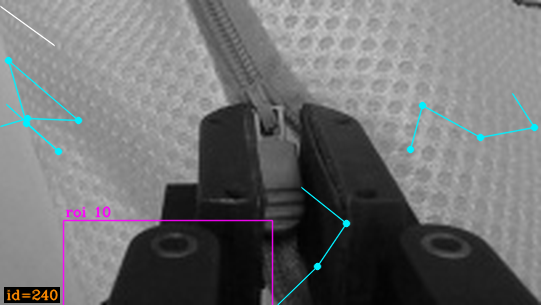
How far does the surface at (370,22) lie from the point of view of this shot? about 4.4 inches
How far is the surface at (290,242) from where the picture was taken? about 3.9 inches
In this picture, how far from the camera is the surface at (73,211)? about 5.0 inches
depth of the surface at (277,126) about 4.0 inches
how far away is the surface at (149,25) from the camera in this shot about 4.6 inches
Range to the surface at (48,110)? about 5.3 inches
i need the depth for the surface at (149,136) about 4.4 inches
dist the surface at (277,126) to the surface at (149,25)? about 1.5 inches
